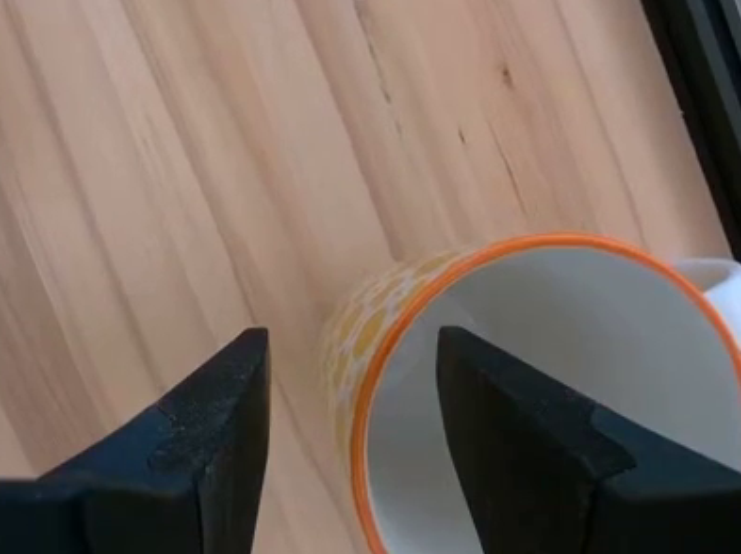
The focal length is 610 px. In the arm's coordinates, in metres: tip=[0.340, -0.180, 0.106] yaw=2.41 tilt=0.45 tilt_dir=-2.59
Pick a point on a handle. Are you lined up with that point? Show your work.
Handle: pixel (724, 279)
Where the gripper would land: (359, 349)
Gap right in the picture ≈ 0.089 m
Gap up in the picture ≈ 0.013 m
Picture right, in the arm's axes = (cos(yaw), sin(yaw)) = (cos(2.41), sin(2.41)) = (-0.744, 0.668)
Picture up, in the arm's axes = (-sin(yaw), cos(yaw)) = (-0.668, -0.744)
Move = gap right · picture right + gap up · picture up = 0.089 · (-0.744, 0.668) + 0.013 · (-0.668, -0.744) = (-0.075, 0.050) m
Goal = tip + move = (0.340, -0.180) + (-0.075, 0.050) = (0.265, -0.130) m
Distance to move = √((-0.075)² + 0.050²) = 0.090 m
Lined up (within 0.02 m)? 0.090 ≥ 0.02, so no
